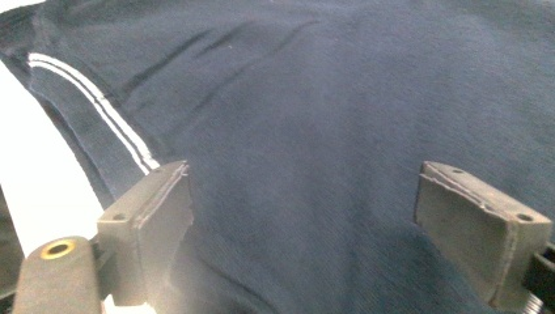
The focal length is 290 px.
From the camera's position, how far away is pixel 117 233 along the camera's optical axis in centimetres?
6.7

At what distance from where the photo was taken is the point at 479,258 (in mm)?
74

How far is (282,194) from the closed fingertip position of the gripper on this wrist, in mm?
23

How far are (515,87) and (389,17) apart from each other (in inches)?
3.70

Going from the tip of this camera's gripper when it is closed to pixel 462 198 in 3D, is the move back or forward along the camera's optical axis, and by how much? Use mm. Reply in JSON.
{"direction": "back", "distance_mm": 34}

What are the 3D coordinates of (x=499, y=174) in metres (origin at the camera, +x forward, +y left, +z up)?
(0.134, -0.105, -0.009)

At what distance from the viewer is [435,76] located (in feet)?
0.60

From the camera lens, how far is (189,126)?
0.533 feet

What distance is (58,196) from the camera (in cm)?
15.1

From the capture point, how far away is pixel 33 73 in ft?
0.64

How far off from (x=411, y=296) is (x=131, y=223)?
0.10m

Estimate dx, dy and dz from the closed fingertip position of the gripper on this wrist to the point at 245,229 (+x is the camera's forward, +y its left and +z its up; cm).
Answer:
(0.8, 2.2, -2.5)

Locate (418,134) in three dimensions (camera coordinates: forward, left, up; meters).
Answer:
(0.160, -0.080, 0.012)

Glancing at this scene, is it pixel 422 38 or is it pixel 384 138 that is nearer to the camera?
pixel 384 138

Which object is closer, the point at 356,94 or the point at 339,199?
the point at 339,199

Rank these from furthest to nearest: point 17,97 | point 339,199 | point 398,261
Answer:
point 17,97 → point 339,199 → point 398,261

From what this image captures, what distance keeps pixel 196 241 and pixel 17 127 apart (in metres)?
0.15

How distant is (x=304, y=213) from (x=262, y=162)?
35 mm

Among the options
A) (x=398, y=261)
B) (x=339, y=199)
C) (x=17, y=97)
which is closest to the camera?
(x=398, y=261)

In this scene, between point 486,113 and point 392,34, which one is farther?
point 392,34

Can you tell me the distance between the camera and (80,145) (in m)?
0.17

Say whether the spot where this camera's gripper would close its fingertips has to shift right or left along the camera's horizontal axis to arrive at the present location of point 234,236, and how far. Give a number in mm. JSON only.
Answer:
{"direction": "left", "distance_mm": 27}

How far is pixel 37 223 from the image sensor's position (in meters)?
0.14

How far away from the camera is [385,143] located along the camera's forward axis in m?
0.15

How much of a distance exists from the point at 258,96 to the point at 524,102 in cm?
15.7

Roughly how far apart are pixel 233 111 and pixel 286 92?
0.03m

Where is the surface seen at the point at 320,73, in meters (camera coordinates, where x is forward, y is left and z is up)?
(0.180, -0.027, 0.052)
